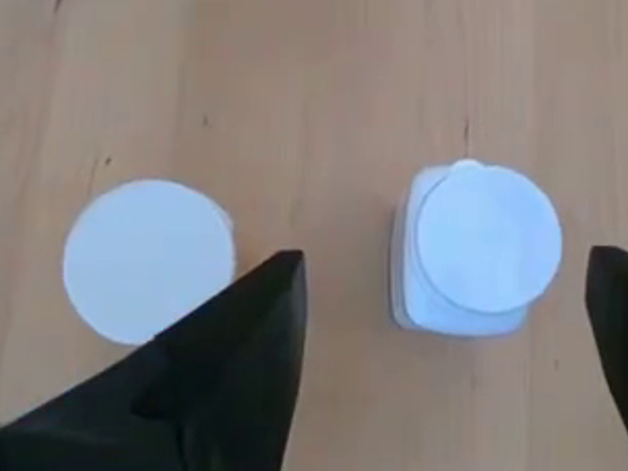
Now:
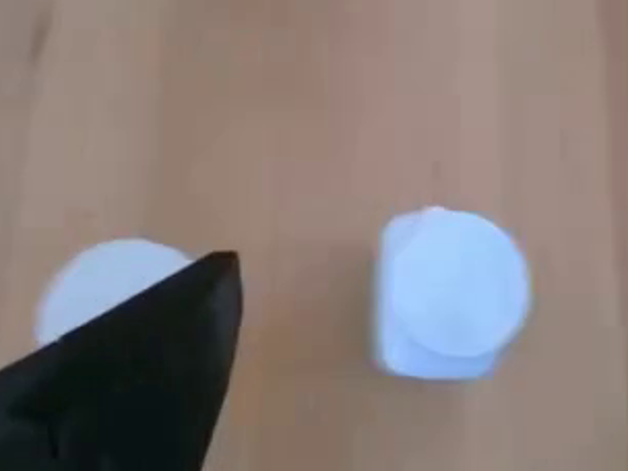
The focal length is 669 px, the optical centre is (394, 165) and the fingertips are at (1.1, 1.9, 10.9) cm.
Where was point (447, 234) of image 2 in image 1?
[480, 188]
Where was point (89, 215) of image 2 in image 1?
[114, 155]
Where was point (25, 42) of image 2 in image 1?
out of view
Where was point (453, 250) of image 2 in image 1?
[486, 204]
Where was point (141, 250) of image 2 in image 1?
[166, 191]
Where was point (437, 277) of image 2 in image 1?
[469, 231]
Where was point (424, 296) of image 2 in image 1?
[454, 250]
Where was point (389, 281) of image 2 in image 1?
[415, 235]
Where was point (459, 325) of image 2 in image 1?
[491, 280]
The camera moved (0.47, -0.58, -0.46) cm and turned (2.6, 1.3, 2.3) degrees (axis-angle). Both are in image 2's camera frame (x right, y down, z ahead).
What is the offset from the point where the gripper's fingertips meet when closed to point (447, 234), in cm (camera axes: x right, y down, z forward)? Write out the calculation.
Match in image 1: (480, 188)
Lens distortion: small
Without the rotation = (480, 188) rotated by (-2.6, -1.3, -2.3) degrees = (466, 215)
Parallax in x = 466 - 447 = 19 px
Pixels from centre = 466 - 394 = 72 px
Depth = (focal length · move right - pixels from centre · move ahead) / parallax = (669 · 0.47 - 72 · (-0.46)) / 19 = (314.43 - (-33.12)) / 19 = 347.55 / 19 = 18.3 cm
Right of the camera = (x - centre x) · depth / focal length = (447 - 394) · 18.3 / 669 = 1.4 cm
Down from the camera = (y - centre y) · depth / focal length = (234 - 165) · 18.3 / 669 = 1.9 cm
Offset = (right, down, depth) - fingertips = (1.4, 1.9, 18.3) - (1.1, 1.9, 10.9) = (0.3, 0.0, 7.4) cm
Would closing now pinch that exact spot? no
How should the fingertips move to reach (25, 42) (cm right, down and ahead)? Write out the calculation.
Match in image 1: out of view, so can't triangulate
Estimated depth ≈ 26.9 cm
Right of the camera ≈ -15.0 cm
Down from the camera ≈ -5.0 cm
Offset = (right, down, depth) - fingertips = (-15.0, -5.0, 26.9) - (1.1, 1.9, 10.9) = (-16.1, -6.9, 16.0) cm
Would closing now pinch that exact spot? no
